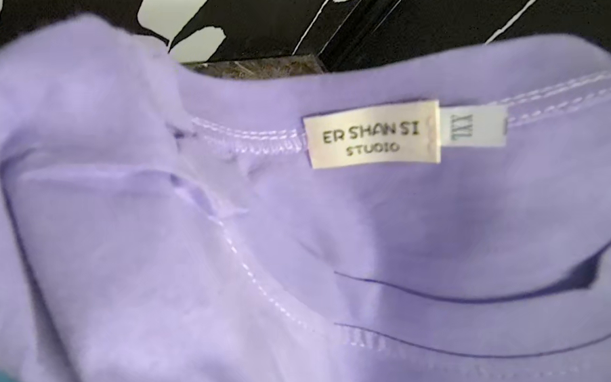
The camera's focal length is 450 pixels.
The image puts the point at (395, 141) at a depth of 141 millimetres.
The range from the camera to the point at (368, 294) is 146 millimetres.
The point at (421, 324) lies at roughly 146 millimetres from the camera.
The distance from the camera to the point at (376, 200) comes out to 143 millimetres.
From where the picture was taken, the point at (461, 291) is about 147 millimetres away.
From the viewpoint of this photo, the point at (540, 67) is 147 millimetres away.
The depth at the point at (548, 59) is 147 millimetres.
